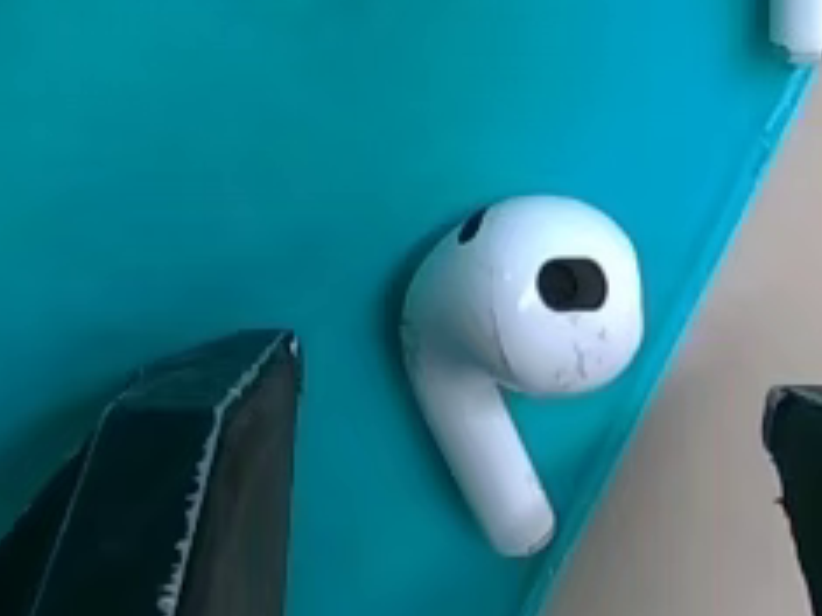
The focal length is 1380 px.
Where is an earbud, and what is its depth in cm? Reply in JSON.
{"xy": [526, 292], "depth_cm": 9.8}
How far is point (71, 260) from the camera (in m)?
0.096
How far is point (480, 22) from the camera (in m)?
0.101
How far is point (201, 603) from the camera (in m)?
0.066
